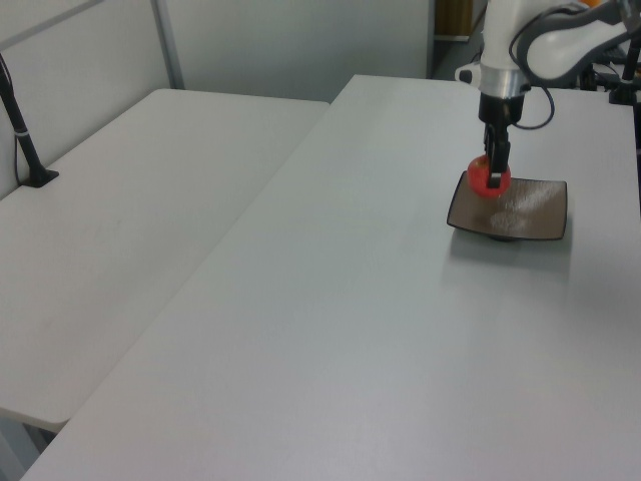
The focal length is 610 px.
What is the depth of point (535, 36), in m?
0.895
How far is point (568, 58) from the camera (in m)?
0.881
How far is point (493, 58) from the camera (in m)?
1.019
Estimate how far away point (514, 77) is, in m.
1.021
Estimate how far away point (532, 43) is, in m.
0.898
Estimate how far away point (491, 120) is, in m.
1.080
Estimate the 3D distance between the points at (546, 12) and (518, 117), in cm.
18.4
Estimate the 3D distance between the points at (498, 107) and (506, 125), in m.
0.038
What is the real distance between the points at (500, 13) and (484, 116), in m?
0.182
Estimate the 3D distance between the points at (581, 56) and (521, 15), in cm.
13.8
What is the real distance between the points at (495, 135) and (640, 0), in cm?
32.2
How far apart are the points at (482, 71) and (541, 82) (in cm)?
14.7
